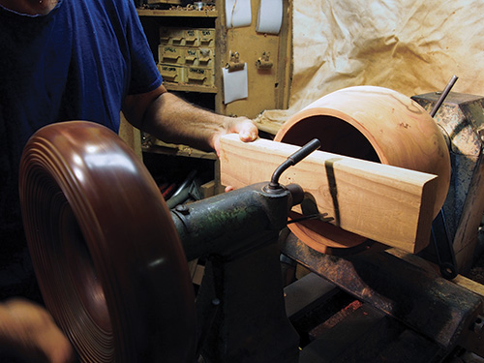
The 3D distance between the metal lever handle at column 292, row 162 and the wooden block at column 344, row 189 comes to 10.7 centimetres.
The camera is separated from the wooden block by 82.1 centimetres.
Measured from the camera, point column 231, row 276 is 76.3 centimetres away.
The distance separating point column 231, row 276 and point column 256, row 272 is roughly 4.2 centimetres.
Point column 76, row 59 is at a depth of 103.2 centimetres.
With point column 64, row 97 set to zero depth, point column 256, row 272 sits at -25.5 centimetres.
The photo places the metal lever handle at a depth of 77.4 centimetres.
